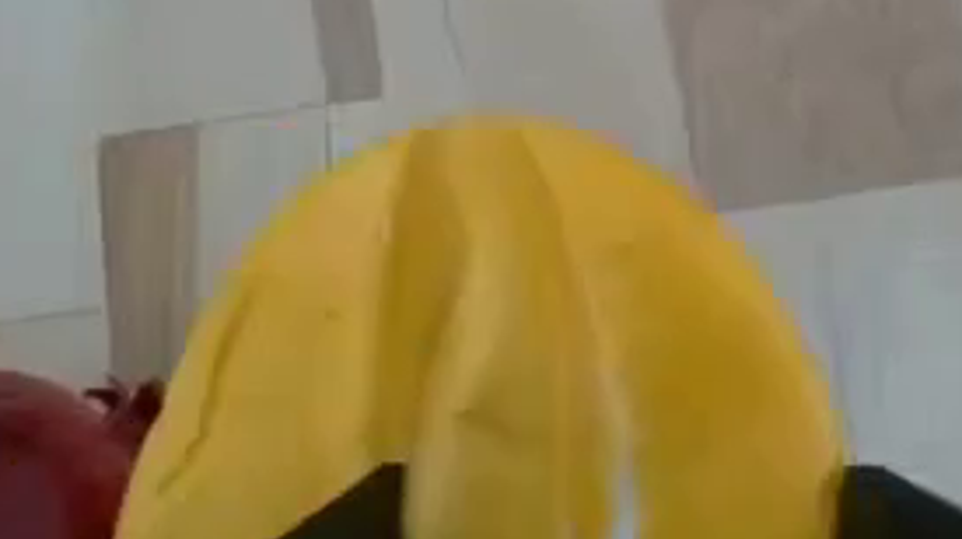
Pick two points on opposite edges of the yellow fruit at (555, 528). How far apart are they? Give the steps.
Real span ~ 6.7 cm
Endpoints: (120, 528), (834, 528)
Apparent span = 834 - 120 = 714 px
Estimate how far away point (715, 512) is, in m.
0.101
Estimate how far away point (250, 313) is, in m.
0.110
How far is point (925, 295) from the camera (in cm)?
16.1
